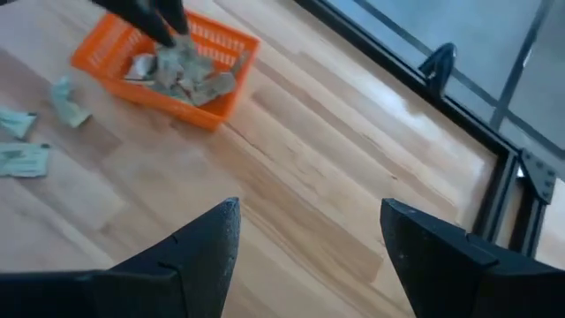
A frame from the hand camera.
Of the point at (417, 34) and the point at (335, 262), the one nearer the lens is the point at (335, 262).
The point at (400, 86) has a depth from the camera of 0.423 metres.
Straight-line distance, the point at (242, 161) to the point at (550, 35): 2.813 metres.
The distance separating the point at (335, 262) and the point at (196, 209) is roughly 0.158 metres.
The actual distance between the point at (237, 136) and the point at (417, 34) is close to 1.811 metres.
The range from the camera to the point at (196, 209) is 0.295 metres.
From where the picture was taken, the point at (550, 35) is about 2.091 metres away.
